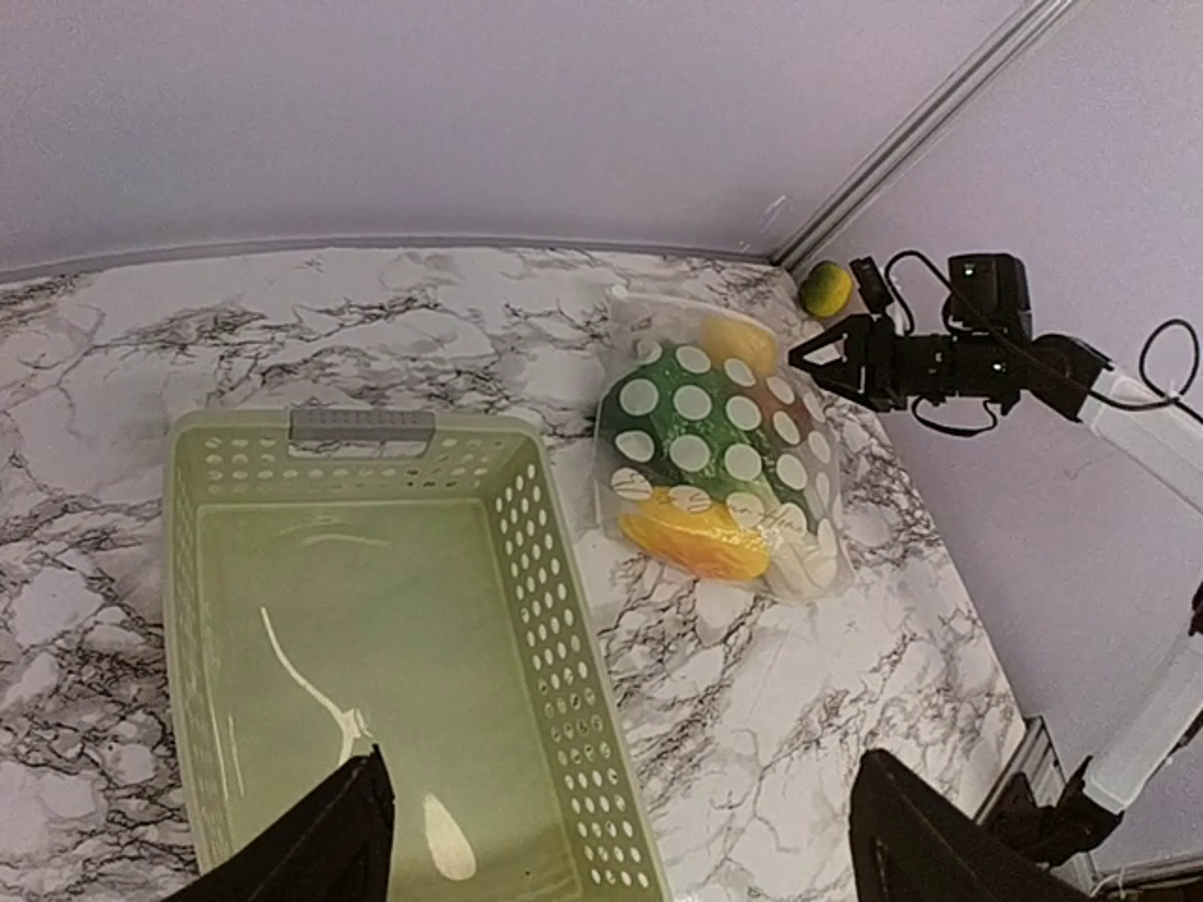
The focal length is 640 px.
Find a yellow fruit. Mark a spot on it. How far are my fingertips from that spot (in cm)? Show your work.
Where the fingertips would meet: at (619, 793), depth ~ 9.3 cm
Yellow fruit: at (703, 544), depth ~ 43.5 cm
Ahead = object depth - fingertip depth = 43.5 - 9.3 = 34.2 cm
Right of the fingertips ~ 6.2 cm
Down from the fingertips ~ 0.3 cm
Straight-line distance = sqrt(ahead**2 + right**2 + down**2) = sqrt(34.2**2 + 6.2**2 + 0.3**2) = 34.8 cm
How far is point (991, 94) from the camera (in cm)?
58.9
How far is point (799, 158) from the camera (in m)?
0.663
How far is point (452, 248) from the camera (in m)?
0.527
